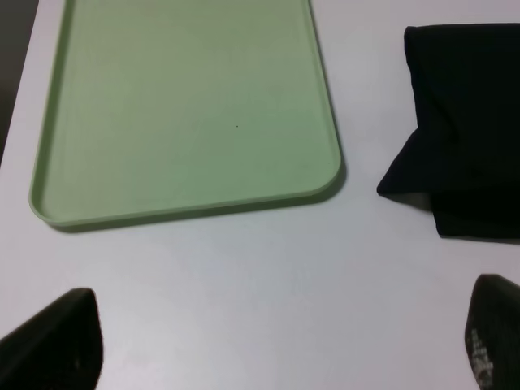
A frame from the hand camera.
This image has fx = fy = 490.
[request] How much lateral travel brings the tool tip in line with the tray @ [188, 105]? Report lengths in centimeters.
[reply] left 7.2 centimeters
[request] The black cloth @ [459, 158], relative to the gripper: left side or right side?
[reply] right
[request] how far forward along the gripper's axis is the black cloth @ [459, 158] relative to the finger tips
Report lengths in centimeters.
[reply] 25.6 centimeters
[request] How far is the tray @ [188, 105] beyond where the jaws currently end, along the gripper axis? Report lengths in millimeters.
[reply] 358 millimeters
